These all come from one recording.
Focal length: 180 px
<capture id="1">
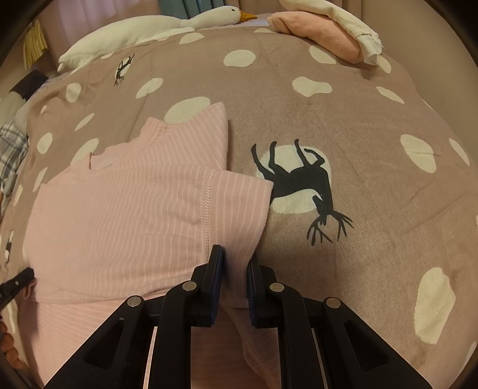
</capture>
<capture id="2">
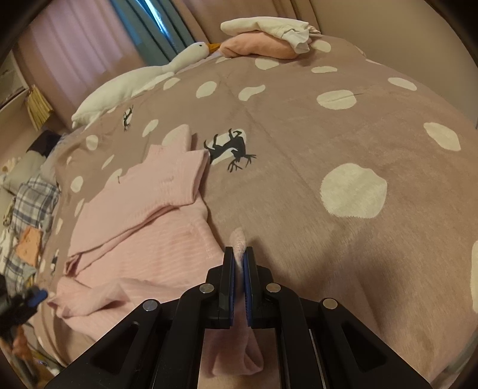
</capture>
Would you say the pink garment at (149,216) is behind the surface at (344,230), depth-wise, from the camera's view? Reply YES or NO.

YES

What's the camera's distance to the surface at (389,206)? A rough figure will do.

Roughly 12 centimeters from the viewpoint.

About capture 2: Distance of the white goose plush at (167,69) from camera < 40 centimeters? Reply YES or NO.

NO

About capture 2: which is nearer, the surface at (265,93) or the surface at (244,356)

The closer one is the surface at (244,356).

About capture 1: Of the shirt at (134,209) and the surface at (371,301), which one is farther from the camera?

It would be the shirt at (134,209).

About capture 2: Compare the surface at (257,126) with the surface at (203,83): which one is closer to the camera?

Looks like the surface at (257,126).

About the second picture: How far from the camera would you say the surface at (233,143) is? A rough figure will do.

Somewhere near 25 centimeters.

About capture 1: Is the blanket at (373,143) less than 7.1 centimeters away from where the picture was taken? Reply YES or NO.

NO

